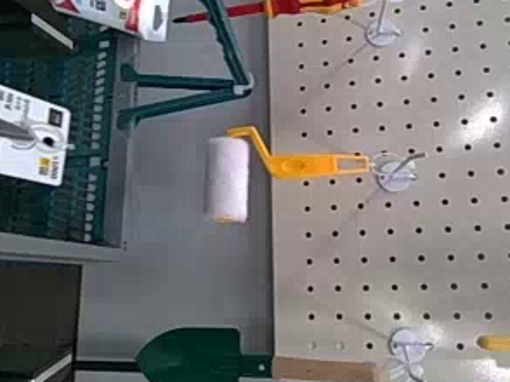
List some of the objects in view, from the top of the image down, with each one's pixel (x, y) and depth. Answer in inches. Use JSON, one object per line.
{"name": "yellow paint roller", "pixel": [229, 157], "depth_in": 13.9}
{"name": "white pegboard hook", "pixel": [396, 174], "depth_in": 15.9}

